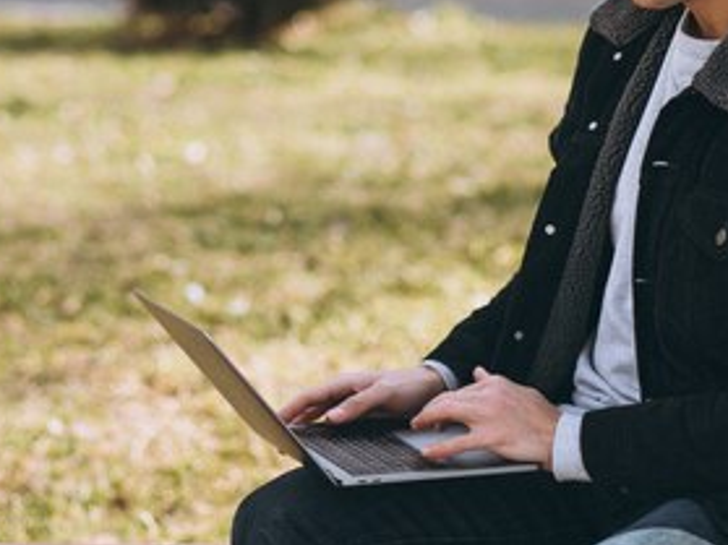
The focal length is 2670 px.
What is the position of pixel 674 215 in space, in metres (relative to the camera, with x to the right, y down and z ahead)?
(0.39, -0.07, 3.34)

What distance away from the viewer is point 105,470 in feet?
18.7

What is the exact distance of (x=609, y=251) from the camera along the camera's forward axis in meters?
3.51

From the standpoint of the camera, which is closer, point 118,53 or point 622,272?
point 622,272

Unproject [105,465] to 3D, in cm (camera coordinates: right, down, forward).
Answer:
(-55, 41, 572)

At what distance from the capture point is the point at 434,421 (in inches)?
135

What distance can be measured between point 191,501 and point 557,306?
2.11 meters

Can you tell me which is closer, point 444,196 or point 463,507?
point 463,507

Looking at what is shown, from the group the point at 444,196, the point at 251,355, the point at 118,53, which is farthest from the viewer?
the point at 118,53

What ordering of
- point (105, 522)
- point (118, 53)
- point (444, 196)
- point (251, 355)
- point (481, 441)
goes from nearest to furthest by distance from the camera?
point (481, 441) < point (105, 522) < point (251, 355) < point (444, 196) < point (118, 53)

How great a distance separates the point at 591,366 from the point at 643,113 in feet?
1.12

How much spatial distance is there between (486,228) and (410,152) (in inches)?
51.8

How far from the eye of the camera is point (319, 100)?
1004 cm

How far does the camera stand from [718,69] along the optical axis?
329 centimetres

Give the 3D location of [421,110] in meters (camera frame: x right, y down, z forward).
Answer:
(0.21, -0.59, 9.78)

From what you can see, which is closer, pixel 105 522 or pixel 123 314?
pixel 105 522

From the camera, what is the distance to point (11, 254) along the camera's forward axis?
7469mm

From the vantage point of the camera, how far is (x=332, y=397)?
12.0 feet

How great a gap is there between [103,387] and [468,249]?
1.53 meters

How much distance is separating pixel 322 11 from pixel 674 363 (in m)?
8.71

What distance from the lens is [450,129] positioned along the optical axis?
368 inches

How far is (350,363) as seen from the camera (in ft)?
20.9

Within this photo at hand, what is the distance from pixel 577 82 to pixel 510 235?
155 inches
